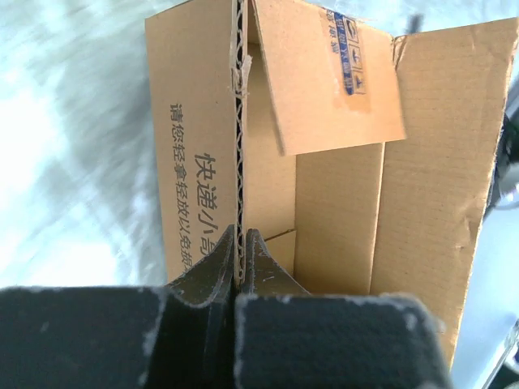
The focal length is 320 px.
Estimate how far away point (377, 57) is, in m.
0.201
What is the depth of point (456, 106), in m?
0.196
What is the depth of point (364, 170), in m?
0.248
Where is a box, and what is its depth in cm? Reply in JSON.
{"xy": [271, 89], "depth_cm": 14.1}
